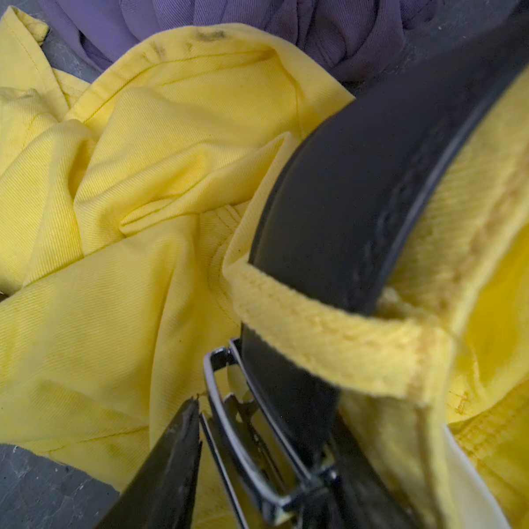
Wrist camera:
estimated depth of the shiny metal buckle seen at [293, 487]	6 centimetres
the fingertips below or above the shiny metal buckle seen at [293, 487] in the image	above
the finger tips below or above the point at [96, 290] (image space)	below
